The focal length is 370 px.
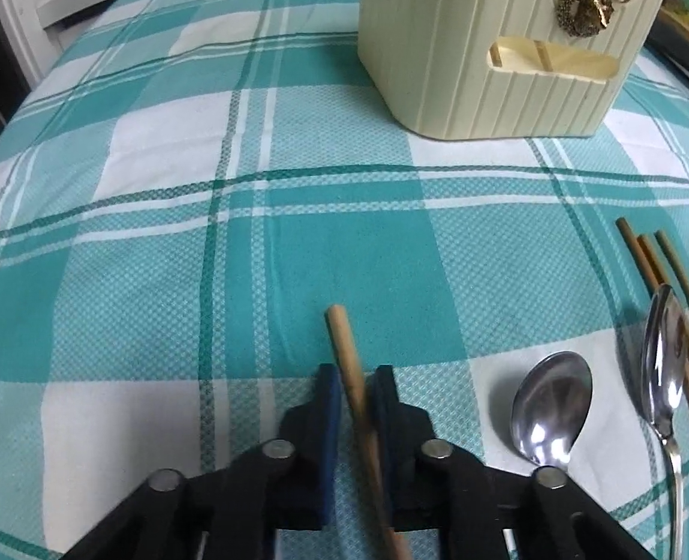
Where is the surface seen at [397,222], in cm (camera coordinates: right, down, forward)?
(2.3, -2.5, 15.6)

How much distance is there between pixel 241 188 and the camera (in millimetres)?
165

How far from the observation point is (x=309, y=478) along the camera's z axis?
73 millimetres

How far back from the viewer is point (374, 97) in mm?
202

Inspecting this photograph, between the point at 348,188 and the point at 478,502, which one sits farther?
the point at 348,188

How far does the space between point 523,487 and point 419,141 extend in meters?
0.168

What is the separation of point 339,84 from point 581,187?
157 millimetres

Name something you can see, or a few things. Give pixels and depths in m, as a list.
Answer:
- cream utensil holder [488, 43]: 0.131 m
- chopstick [347, 361]: 0.123 m

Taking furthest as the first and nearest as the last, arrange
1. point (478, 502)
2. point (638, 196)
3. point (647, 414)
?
point (638, 196), point (647, 414), point (478, 502)

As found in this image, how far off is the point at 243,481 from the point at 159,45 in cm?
35.0

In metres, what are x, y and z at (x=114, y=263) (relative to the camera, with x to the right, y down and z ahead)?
(-0.104, -0.008, 0.145)

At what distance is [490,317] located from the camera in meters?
0.135

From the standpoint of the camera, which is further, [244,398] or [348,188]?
[348,188]

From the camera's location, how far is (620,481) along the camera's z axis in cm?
9.9

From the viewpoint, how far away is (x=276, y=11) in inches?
11.07

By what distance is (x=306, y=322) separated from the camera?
0.439ft

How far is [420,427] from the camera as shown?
0.294ft
